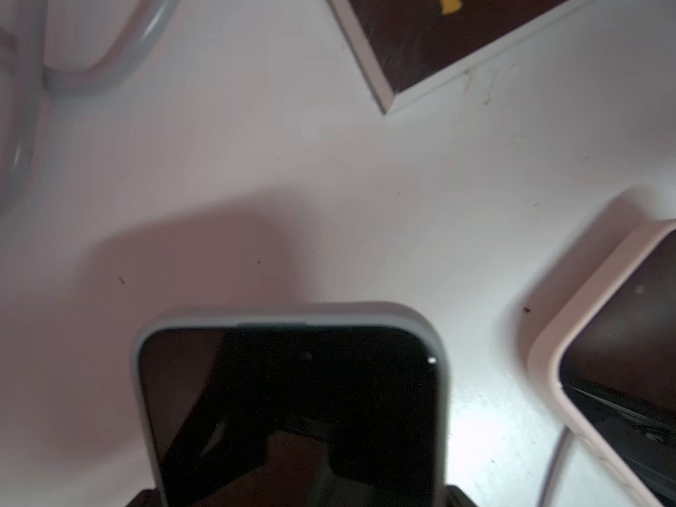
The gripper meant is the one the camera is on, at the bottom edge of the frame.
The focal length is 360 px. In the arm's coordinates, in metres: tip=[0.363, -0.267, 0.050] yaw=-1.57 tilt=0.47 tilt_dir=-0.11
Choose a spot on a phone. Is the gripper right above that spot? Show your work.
Phone: pixel (293, 405)
Where the gripper would land: (299, 503)
Error right in the picture ≈ -0.002 m
Error up in the picture ≈ 0.029 m
Picture right, in the arm's axes = (cos(yaw), sin(yaw)) = (cos(-1.57), sin(-1.57)) = (0.001, -1.000)
Picture up, in the arm's axes = (-sin(yaw), cos(yaw)) = (1.000, 0.001)
Move = error right · picture right + error up · picture up = -0.002 · (0.001, -1.000) + 0.029 · (1.000, 0.001) = (0.029, 0.002) m
Target = tip + move = (0.363, -0.267) + (0.029, 0.002) = (0.392, -0.265) m
Distance to move = √(0.029² + 0.002²) = 0.029 m
Lined up (within 0.02 m)? 0.029 ≥ 0.02, so no
